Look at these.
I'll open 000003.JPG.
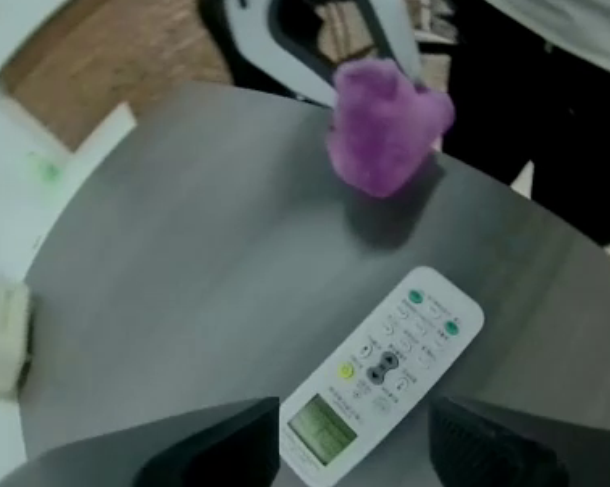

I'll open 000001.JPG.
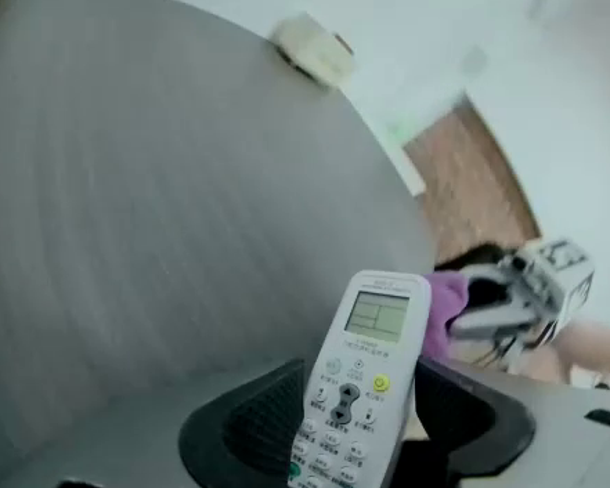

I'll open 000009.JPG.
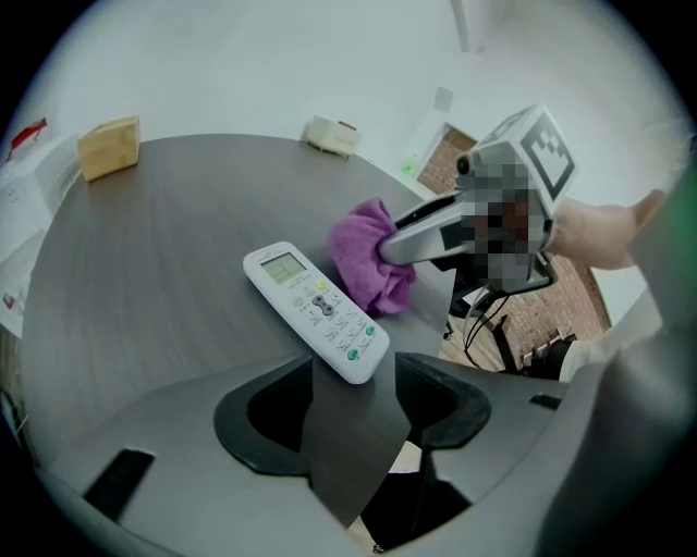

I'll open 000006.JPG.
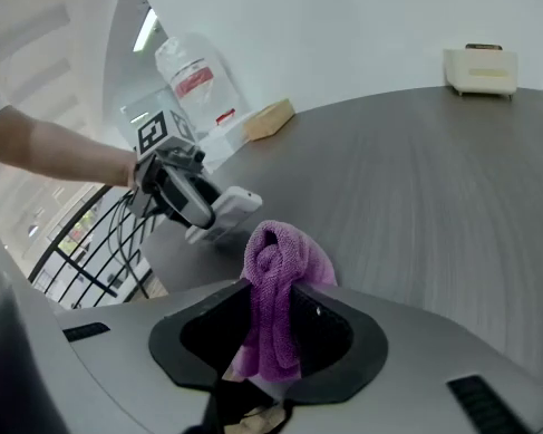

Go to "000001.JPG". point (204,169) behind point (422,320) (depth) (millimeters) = 71
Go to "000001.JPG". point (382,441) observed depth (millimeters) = 62
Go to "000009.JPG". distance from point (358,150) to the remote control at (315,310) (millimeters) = 1139
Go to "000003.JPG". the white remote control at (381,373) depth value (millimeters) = 106
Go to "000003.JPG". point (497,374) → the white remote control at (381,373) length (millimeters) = 68
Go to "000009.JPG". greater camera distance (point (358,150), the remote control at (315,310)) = point (358,150)
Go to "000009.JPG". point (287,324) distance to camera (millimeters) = 116
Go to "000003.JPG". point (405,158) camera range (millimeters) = 114
